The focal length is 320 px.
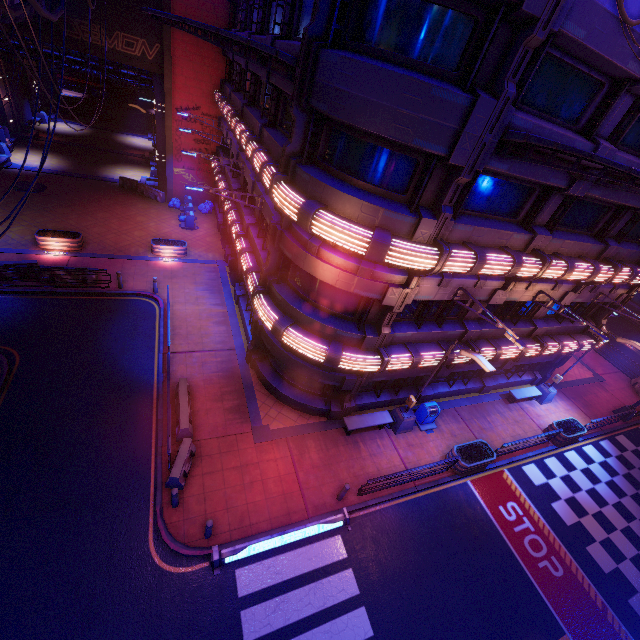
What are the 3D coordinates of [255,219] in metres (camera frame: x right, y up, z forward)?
(-3.48, 5.42, 17.27)

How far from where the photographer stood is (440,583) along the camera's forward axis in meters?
11.4

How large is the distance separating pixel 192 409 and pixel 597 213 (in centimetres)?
1897

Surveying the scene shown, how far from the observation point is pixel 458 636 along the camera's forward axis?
408 inches

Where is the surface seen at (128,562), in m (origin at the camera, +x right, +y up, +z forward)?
(-5.77, -7.31, 9.65)

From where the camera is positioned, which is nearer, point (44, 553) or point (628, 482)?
point (44, 553)

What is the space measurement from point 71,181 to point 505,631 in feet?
127

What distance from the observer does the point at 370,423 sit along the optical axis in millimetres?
14859

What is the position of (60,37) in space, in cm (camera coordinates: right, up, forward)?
(-1760, 1916, 2170)

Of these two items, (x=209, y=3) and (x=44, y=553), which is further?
(x=209, y=3)

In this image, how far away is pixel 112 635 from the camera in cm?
846

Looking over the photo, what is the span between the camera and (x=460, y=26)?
7.41 metres

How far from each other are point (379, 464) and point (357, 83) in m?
13.9

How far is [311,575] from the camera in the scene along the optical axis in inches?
417

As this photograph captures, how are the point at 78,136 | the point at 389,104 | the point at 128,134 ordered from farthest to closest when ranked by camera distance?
the point at 128,134 > the point at 78,136 > the point at 389,104

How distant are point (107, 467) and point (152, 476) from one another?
1589 millimetres

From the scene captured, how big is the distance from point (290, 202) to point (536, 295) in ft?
39.0

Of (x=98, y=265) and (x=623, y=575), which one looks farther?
(x=98, y=265)

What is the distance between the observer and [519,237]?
11555mm

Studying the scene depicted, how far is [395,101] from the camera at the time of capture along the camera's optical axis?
310 inches

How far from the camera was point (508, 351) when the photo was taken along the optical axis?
51.0 ft

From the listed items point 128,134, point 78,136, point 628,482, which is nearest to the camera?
point 628,482

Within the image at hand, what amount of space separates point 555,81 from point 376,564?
16.1 meters
